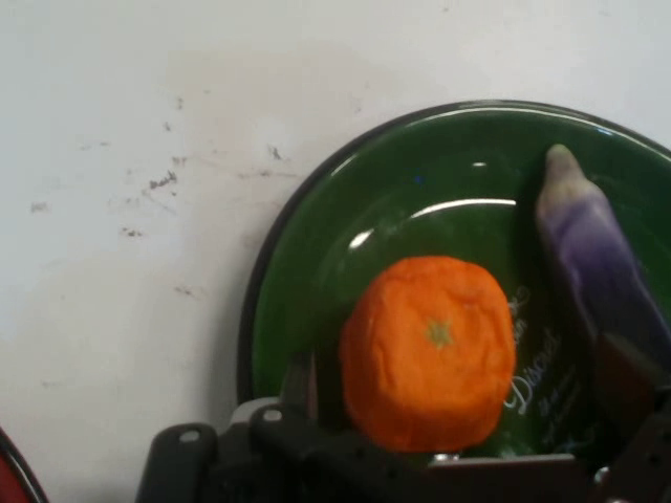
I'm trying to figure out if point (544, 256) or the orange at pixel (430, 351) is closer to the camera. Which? the orange at pixel (430, 351)
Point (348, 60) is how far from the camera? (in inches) ~12.1in
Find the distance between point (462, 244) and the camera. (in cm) ~26.8cm
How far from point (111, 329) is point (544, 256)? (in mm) ~172mm
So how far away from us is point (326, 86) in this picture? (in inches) ~11.7in
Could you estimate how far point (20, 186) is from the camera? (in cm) ~25.3cm
